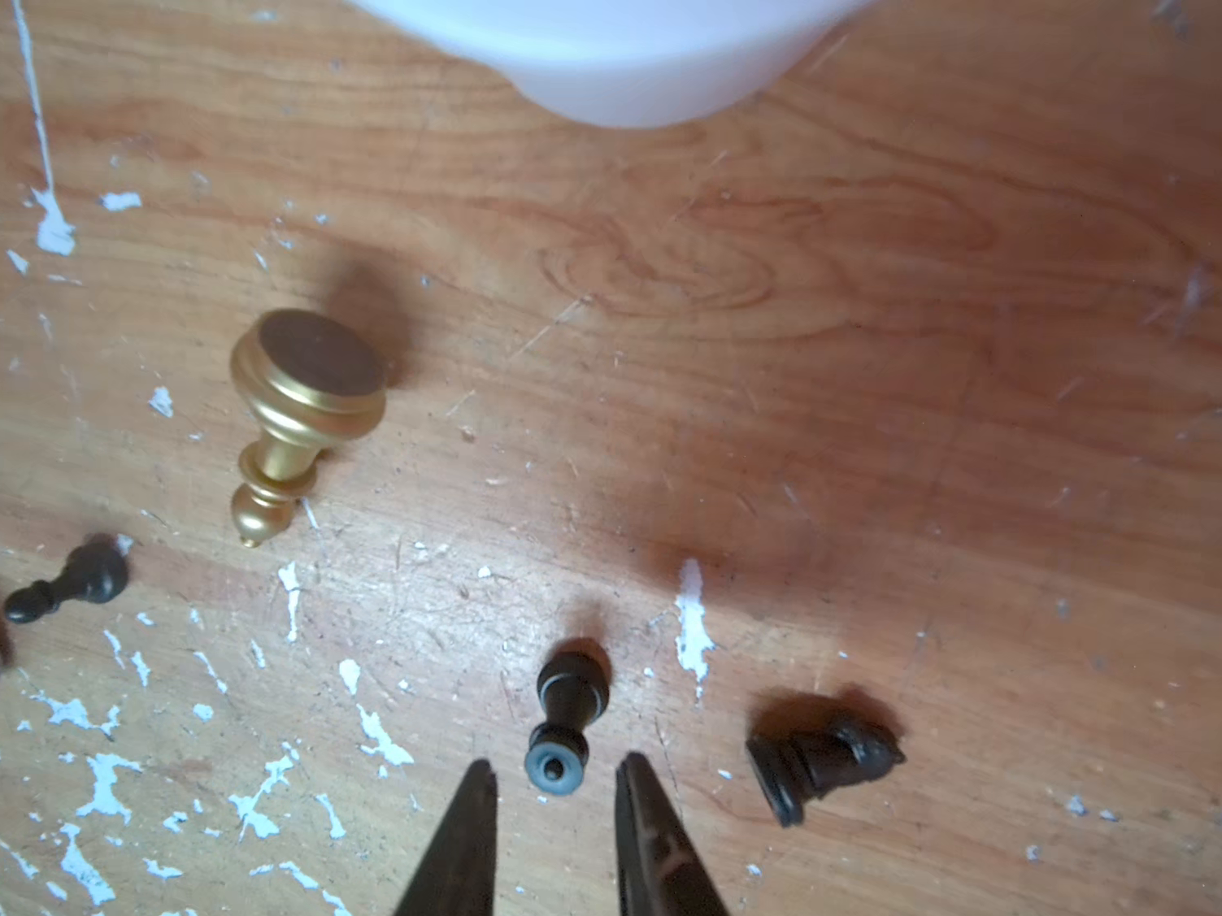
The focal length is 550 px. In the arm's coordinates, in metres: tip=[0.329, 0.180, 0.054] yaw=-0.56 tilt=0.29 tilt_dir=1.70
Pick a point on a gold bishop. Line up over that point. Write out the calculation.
Gold bishop: pixel (302, 405)
Going straight down, the gripper lands at: (581, 711)
Gap right in the picture ≈ -0.052 m
Gap up in the picture ≈ 0.059 m
Picture right, in the arm's axes = (cos(yaw), sin(yaw)) = (cos(-0.56), sin(-0.56)) = (0.847, -0.531)
Picture up, in the arm's axes = (-sin(yaw), cos(yaw)) = (0.531, 0.847)
Move = gap right * picture right + gap up * picture up = -0.052 * (0.847, -0.531) + 0.059 * (0.531, 0.847) = (-0.013, 0.078) m
Goal = tip + move = (0.329, 0.180) + (-0.013, 0.078) = (0.316, 0.258) m
Length of the move = sqrt((-0.013)^2 + 0.078^2) = 0.079 m
Already lined up (within 0.02 m)? 0.079 >= 0.02, so no
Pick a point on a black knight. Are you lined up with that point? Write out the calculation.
Black knight: pixel (822, 761)
Going straight down, the gripper lands at: (581, 711)
Gap right in the picture ≈ 0.051 m
Gap up in the picture ≈ -0.012 m
Picture right, in the arm's axes = (cos(yaw), sin(yaw)) = (cos(-0.56), sin(-0.56)) = (0.847, -0.531)
Picture up, in the arm's axes = (-sin(yaw), cos(yaw)) = (0.531, 0.847)
Move = gap right * picture right + gap up * picture up = 0.051 * (0.847, -0.531) + (-0.012) * (0.531, 0.847) = (0.037, -0.037) m
Goal = tip + move = (0.329, 0.180) + (0.037, -0.037) = (0.366, 0.143) m
Length of the move = sqrt(0.037^2 + (-0.037)^2) = 0.052 m
Lined up (within 0.02 m)? 0.052 >= 0.02, so no
